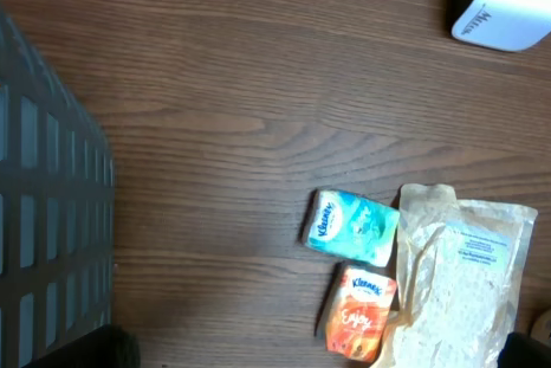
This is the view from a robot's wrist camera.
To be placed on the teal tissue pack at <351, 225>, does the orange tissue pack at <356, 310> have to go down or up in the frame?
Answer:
up
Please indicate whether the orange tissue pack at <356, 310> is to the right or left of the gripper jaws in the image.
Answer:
right
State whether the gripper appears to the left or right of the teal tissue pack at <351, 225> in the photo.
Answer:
left
